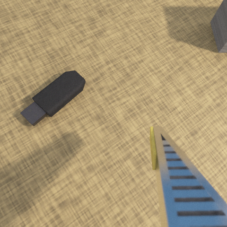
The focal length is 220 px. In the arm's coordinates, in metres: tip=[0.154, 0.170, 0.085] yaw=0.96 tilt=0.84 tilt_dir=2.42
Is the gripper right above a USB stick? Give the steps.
USB stick: at (54, 97)
Going straight down, the gripper lands at: (74, 147)
Offset right in the picture ~ -0.014 m
Offset up in the picture ~ 0.033 m
Picture right, in the arm's axes = (cos(yaw), sin(yaw)) = (cos(0.96), sin(0.96)) = (0.574, 0.819)
Picture up, in the arm's axes = (-sin(yaw), cos(yaw)) = (-0.819, 0.574)
Move = offset right * picture right + offset up * picture up = -0.014 * (0.574, 0.819) + 0.033 * (-0.819, 0.574) = (-0.035, 0.007) m
New position = tip + move = (0.154, 0.170) + (-0.035, 0.007) = (0.119, 0.177) m
Length of the move = sqrt((-0.035)**2 + 0.007**2) = 0.036 m
Lined up (within 0.02 m)? 0.036 >= 0.02, so no
